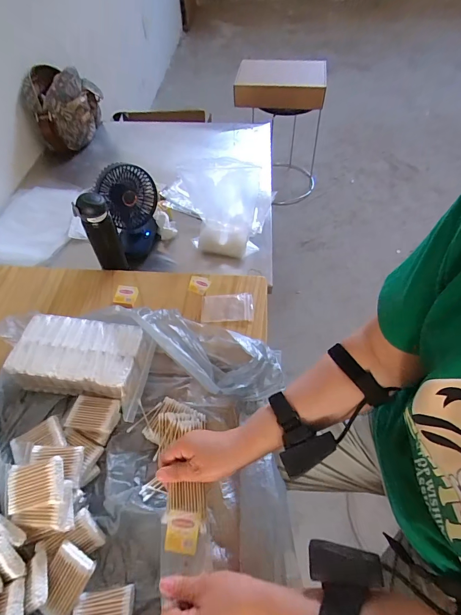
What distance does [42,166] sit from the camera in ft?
3.815

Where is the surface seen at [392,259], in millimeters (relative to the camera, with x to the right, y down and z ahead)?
(758, -226, 1587)

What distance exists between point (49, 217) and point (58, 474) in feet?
2.562

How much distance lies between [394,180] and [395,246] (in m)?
0.483

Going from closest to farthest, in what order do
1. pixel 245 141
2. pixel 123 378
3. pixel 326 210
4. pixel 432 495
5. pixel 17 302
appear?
pixel 432 495, pixel 123 378, pixel 17 302, pixel 245 141, pixel 326 210

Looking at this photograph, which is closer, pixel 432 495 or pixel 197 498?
pixel 432 495

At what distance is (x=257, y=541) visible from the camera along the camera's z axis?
47.0 centimetres

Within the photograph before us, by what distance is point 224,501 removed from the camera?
0.501 metres

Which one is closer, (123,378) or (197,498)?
(197,498)

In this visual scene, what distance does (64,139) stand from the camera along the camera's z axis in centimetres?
122.8

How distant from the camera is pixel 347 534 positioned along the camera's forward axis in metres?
0.898

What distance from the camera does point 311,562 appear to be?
1.143 feet

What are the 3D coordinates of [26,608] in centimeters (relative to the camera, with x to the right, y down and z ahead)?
(-24.7, 36.4, 41.1)

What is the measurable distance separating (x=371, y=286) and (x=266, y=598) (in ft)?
4.421

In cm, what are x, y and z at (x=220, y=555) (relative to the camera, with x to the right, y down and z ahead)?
(-1.4, 34.5, 47.3)

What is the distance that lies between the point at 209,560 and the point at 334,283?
1.239 meters

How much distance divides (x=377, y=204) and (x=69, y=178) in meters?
1.457

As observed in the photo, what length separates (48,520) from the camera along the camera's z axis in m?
0.446

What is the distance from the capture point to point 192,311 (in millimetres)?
742

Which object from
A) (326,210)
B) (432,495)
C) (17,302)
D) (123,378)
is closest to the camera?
(432,495)

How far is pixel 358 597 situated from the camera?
1.066 feet

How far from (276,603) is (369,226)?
1.660m
